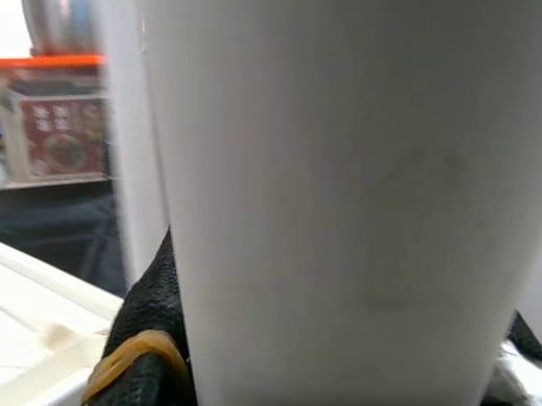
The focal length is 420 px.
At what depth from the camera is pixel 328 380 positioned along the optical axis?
66mm

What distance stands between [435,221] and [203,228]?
0.104 ft

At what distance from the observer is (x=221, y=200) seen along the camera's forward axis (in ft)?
0.189

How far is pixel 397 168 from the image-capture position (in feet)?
0.168

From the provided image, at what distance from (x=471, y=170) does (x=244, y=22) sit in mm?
32

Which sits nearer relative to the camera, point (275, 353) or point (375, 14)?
point (375, 14)

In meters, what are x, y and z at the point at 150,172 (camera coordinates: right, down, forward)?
(-0.081, -0.021, 0.280)

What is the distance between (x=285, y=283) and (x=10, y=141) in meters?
1.064

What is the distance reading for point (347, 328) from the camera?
0.062 meters

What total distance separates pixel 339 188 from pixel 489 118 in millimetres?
19

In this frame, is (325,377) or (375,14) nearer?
(375,14)

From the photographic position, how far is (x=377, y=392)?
0.220 feet

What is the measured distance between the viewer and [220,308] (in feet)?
0.215

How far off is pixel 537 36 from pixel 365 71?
0.061 ft

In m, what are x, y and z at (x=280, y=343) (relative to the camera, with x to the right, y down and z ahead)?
(0.001, 0.021, 0.064)

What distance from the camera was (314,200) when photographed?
0.054 metres

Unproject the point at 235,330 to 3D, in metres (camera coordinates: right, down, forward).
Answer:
(-0.006, 0.020, 0.066)

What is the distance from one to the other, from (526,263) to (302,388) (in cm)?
3.9

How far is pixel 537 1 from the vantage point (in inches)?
1.73

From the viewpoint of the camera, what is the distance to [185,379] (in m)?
0.071
